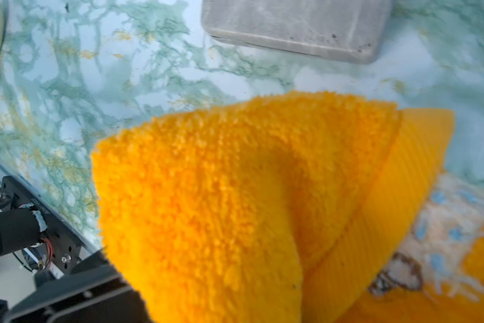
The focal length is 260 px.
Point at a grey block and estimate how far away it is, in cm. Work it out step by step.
Position in the image: (316, 8)
Endpoints: (202, 12), (391, 12)
Span in pixels = 391 - 202 = 189 px
True span: about 15.8 cm
Depth = focal length * true span / span in pixels = 260 * 15.8 / 189 = 21.7 cm
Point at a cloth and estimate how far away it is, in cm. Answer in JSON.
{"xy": [262, 200], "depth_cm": 5.9}
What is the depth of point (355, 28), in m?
0.199
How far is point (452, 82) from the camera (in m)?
0.208
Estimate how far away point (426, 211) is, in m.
0.069
